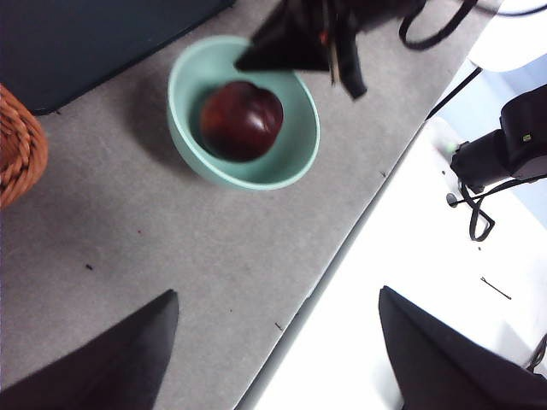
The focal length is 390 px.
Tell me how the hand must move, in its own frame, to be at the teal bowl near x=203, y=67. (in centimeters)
Left 6.2cm, up 6.5cm, forward 22.7cm
